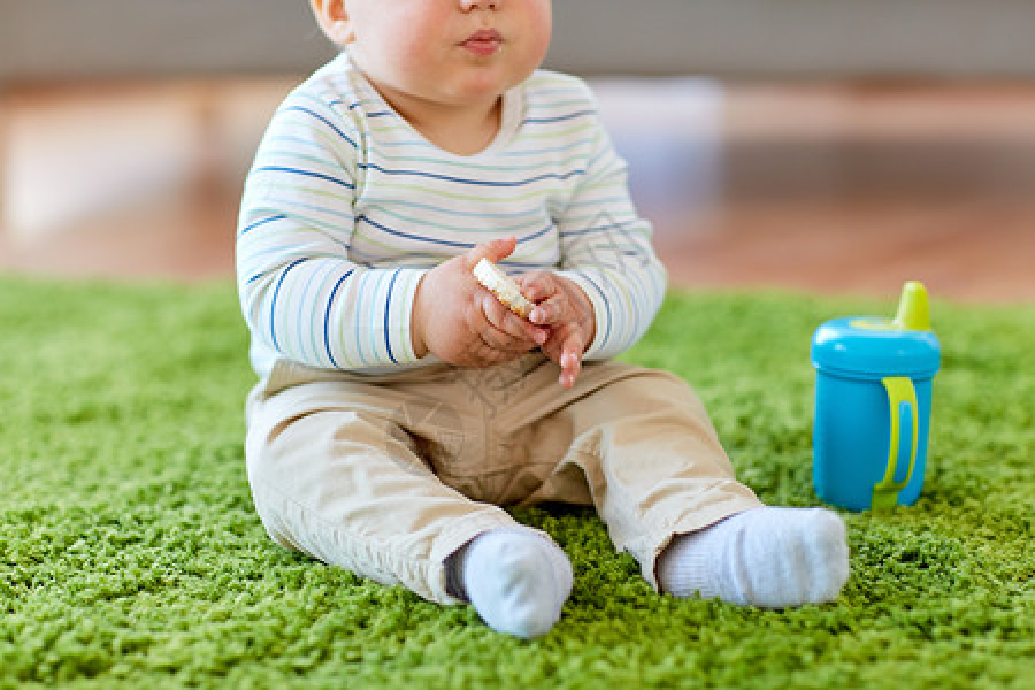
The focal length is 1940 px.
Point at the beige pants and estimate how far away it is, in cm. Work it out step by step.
Location: (477, 461)
Opposite edges: (251, 470), (725, 456)
Span in pixels = √((725 − 251)² + (470 − 456)²) = 474 px
True span ≈ 28.2 cm
Distance from the camera = focal length × true span ÷ span in pixels = 1940 × 28.2 ÷ 474 = 115.4 cm
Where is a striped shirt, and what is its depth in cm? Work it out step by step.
Location: (426, 215)
Opposite edges: (238, 238), (629, 201)
Span in pixels = √((629 − 238)² + (238 − 201)²) = 393 px
True span ≈ 24.3 cm
Distance from the camera = focal length × true span ÷ span in pixels = 1940 × 24.3 ÷ 393 = 120.0 cm
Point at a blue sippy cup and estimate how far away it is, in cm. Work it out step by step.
Location: (875, 405)
Opposite edges: (859, 509), (907, 284)
Span in pixels = √((907 − 859)² + (509 − 284)²) = 230 px
True span ≈ 14.3 cm
Distance from the camera = focal length × true span ÷ span in pixels = 1940 × 14.3 ÷ 230 = 120.6 cm
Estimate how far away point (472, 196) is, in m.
1.21
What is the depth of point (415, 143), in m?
1.20
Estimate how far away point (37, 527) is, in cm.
117.7
